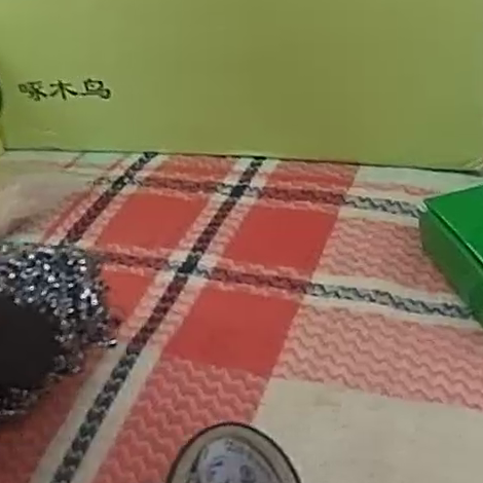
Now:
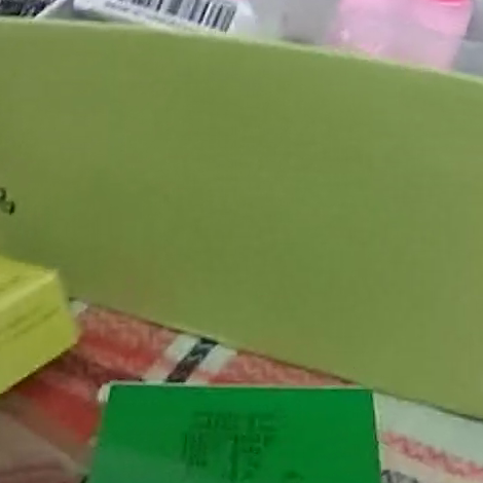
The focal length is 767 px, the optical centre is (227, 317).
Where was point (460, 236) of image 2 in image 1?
[412, 42]
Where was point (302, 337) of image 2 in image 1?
[325, 137]
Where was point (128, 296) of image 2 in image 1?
[200, 139]
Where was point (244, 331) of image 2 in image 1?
[284, 144]
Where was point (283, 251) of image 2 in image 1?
[304, 77]
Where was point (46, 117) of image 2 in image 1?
[134, 20]
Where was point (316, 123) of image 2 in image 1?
out of view
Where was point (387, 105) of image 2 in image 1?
out of view
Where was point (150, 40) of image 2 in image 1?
out of view
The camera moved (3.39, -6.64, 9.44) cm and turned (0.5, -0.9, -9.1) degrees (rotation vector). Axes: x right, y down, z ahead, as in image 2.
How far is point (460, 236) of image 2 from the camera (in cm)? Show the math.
Same point in image 1: (412, 42)
Lens distortion: too large to triangulate
Estimated depth ≈ 16.0 cm
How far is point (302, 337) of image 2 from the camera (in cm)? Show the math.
Same point in image 1: (325, 137)
Lens distortion: small
Corrected for the turn = (325, 137) rotated by (-0.5, 0.9, 9.1) degrees = (364, 162)
Parallax in y = 162 - 337 = -175 px
Pixels from centre = 162 - 317 = -155 px
Depth = (focal length · move down - pixels from centre · move ahead) / parallax = (767 · (-6.64) - (-155) · 9.44) / (-175) = (-5092.88 - (-1463.2)) / (-175) = -3629.68 / (-175) = 20.7 cm
